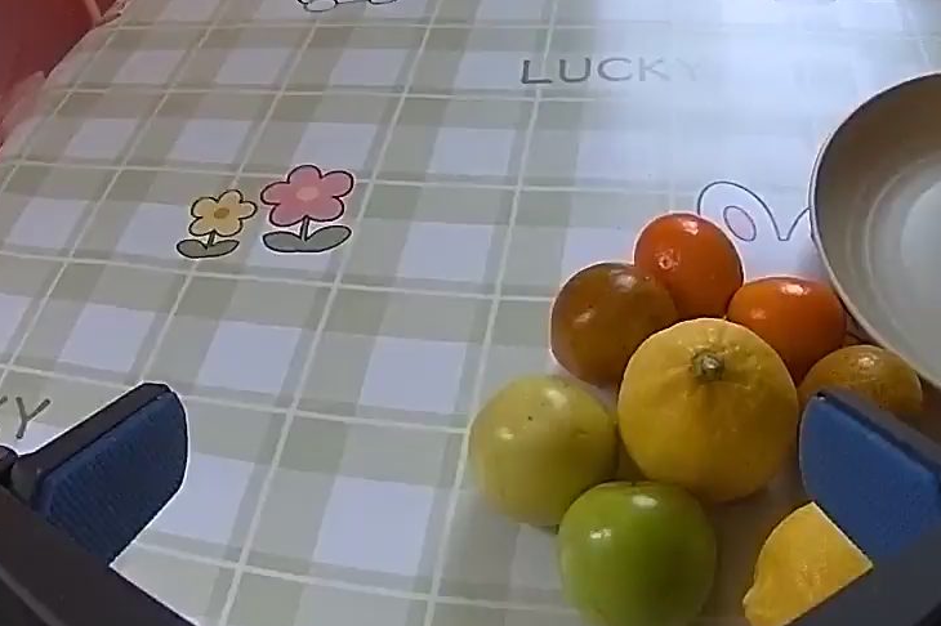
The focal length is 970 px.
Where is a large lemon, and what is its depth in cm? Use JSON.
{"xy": [707, 407], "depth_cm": 25.1}
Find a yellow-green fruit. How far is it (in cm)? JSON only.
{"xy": [542, 448], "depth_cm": 26.9}
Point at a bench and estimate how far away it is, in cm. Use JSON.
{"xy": [316, 72], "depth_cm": 48.6}
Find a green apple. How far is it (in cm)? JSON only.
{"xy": [637, 558], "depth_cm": 24.0}
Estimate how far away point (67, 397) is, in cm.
34.2
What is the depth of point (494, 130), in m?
0.437
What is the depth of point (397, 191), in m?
0.412
